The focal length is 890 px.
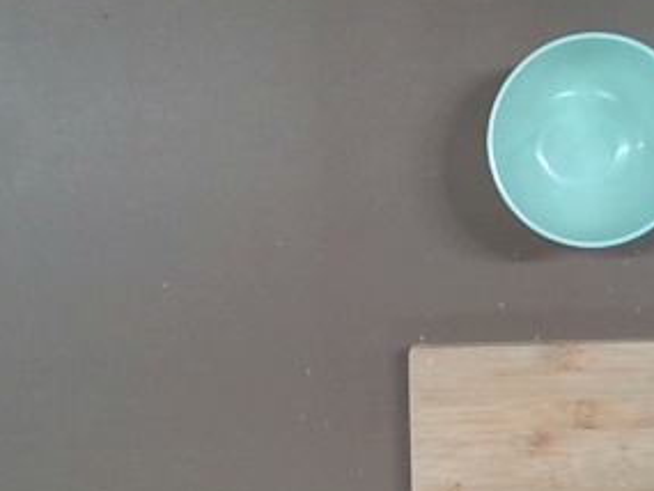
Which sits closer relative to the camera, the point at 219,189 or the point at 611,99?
the point at 611,99

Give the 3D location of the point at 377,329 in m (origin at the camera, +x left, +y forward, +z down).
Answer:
(-0.033, 0.564, 0.054)

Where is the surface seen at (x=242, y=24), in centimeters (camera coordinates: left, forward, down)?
(5.1, 56.6, -13.6)

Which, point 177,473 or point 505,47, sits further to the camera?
point 177,473

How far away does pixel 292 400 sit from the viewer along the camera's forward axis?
573 millimetres

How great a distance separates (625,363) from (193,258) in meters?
0.28

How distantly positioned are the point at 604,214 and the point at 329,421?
217mm

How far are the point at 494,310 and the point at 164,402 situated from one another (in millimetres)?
221

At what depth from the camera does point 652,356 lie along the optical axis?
531 mm

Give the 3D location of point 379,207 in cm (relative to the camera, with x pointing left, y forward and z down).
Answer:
(-3.4, 56.1, -2.3)

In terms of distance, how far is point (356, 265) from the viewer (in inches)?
22.22

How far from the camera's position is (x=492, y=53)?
548 millimetres

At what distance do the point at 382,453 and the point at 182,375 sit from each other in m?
0.14

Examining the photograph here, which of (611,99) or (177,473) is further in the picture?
(177,473)

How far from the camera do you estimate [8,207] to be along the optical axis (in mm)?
589

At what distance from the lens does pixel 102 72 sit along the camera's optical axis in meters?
0.58

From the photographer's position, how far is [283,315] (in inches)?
22.49

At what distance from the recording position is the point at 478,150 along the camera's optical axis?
55.2cm

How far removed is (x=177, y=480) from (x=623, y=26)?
40.4cm

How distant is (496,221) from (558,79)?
0.310ft

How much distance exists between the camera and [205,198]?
57.4cm
